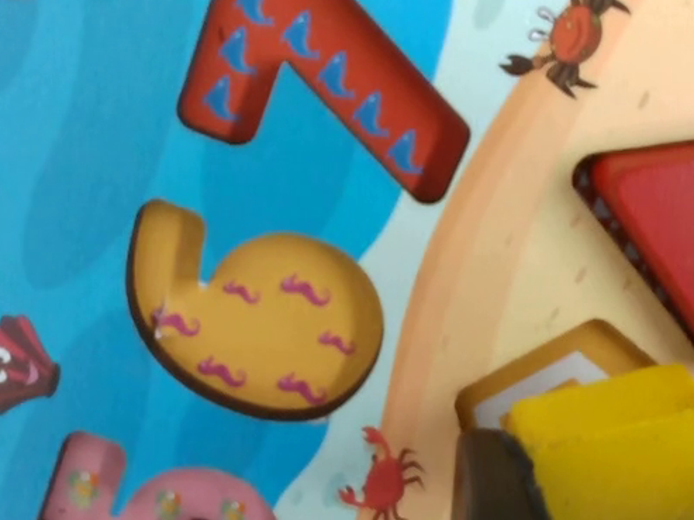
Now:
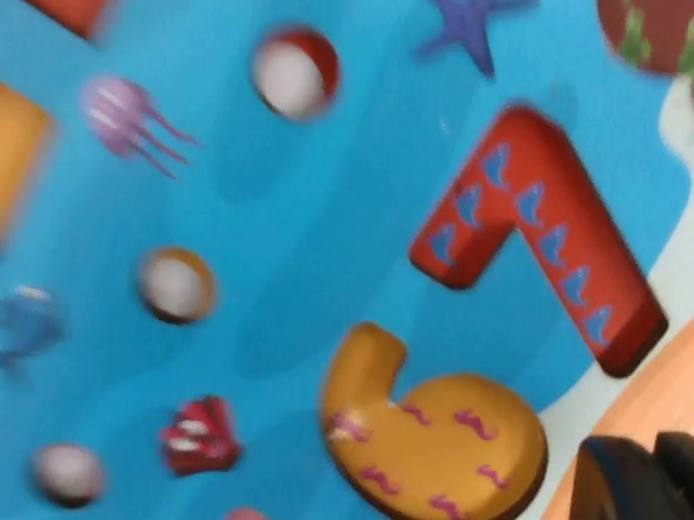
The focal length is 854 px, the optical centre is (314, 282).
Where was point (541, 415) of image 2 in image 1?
[361, 261]
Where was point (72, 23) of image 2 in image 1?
out of view
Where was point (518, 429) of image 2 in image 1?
[348, 284]
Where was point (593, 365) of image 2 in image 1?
[402, 195]
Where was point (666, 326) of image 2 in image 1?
[469, 134]
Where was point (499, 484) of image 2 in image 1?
[346, 350]
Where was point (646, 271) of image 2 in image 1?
[431, 78]
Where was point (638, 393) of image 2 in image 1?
[458, 215]
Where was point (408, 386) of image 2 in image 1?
[215, 262]
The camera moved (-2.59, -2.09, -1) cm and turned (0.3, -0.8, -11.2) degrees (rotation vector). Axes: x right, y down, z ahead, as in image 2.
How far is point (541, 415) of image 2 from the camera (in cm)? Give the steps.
In image 1: (361, 261)
Lens distortion: small
Without the rotation = (361, 261) rotated by (-0.3, 0.8, 11.2) degrees = (376, 276)
Disparity in x = 376 − 541 = -165 px
Pixels from centre = 376 − 314 = 62 px
Depth = (focal length × move right − pixels from centre × move ahead) / disparity = (854 × (-2.59) − 62 × (-1)) / (-165) = (-2211.86 − (-62)) / (-165) = -2149.86 / (-165) = 13.0 cm
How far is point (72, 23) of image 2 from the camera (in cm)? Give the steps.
In image 1: out of view, so can't triangulate
Depth by eye ≈ 11.9 cm
